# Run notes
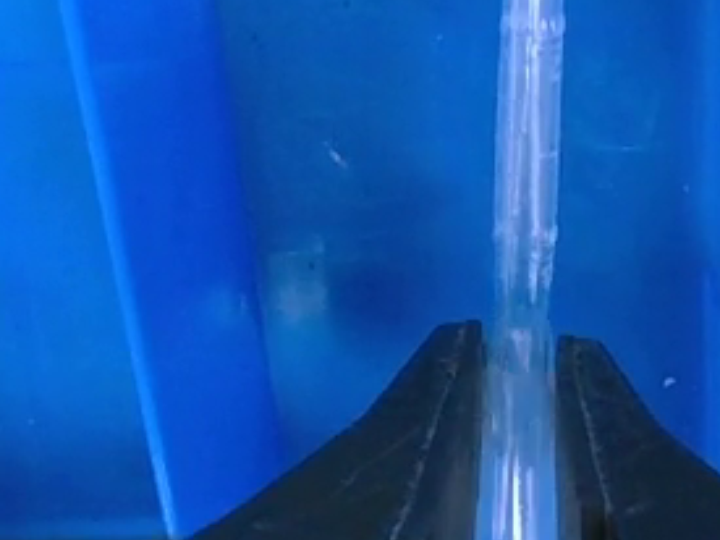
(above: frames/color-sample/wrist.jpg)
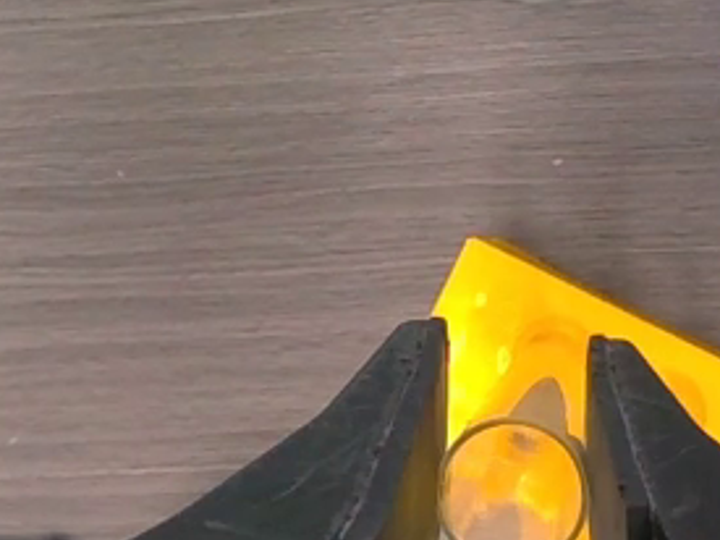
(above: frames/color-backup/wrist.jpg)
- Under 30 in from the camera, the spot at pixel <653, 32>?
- Yes
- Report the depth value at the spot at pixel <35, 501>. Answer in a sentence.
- The spot at pixel <35, 501> has a depth from the camera of 16.7 in.
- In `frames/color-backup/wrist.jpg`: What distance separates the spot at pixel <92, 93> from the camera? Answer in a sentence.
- The depth at the spot at pixel <92, 93> is 16.6 in.
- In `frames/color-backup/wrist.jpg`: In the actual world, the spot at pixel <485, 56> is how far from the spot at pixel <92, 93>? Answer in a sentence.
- In the real scene, the spot at pixel <485, 56> and the spot at pixel <92, 93> are separated by 5.6 in, point to point.
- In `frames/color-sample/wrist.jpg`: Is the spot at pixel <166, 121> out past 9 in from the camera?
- No
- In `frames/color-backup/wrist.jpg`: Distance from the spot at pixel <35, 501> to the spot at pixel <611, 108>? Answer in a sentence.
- A string stretched from the spot at pixel <611, 108> to the spot at pixel <35, 501> would measure 9.6 in.
